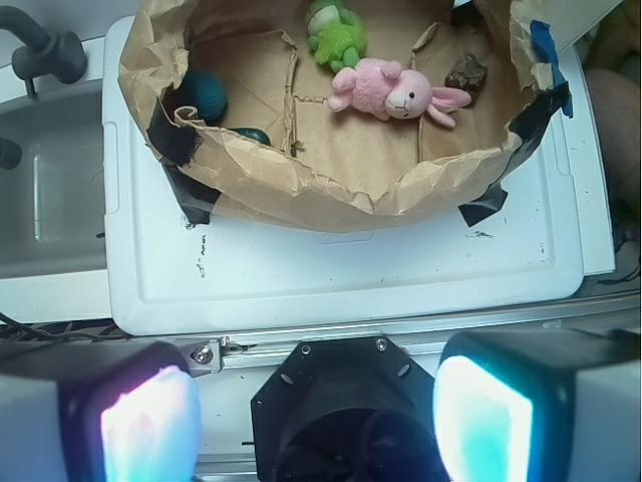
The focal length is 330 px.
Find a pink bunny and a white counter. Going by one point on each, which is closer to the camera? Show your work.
Pink bunny: at (393, 91), depth ~ 24.3 cm
White counter: at (331, 271), depth ~ 27.5 cm
Depths: 24.3 < 27.5
Answer: pink bunny
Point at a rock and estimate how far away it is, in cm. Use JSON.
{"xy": [467, 71], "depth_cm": 25.6}
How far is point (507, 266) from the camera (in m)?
0.270
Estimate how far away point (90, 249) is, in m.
0.291
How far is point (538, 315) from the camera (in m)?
0.267
